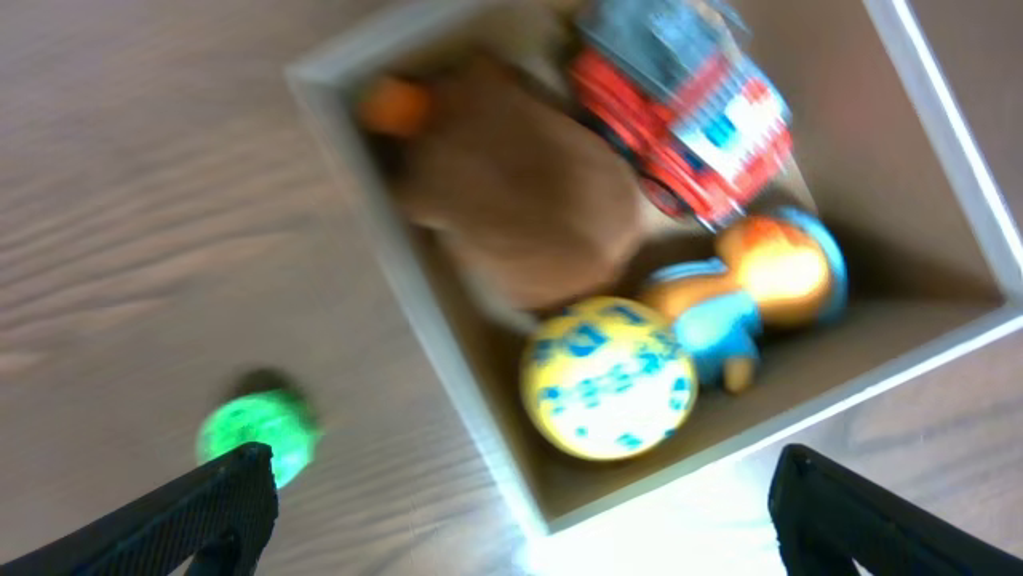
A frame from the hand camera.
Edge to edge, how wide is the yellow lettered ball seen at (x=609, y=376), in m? 0.062 m
